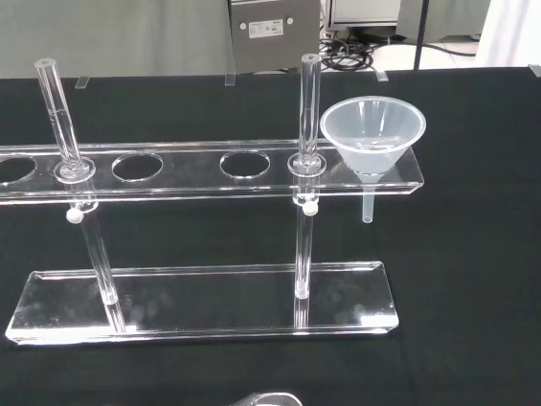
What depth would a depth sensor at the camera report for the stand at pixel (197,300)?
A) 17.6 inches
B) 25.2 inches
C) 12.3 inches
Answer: B)
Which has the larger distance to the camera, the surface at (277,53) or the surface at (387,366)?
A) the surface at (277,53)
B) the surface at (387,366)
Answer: A)
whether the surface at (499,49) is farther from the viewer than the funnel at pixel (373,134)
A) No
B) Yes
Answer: B)
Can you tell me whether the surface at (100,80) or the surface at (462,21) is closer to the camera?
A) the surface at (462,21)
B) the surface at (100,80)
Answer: B)
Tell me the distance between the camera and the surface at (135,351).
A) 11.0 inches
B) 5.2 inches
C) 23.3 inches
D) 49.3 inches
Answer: C)
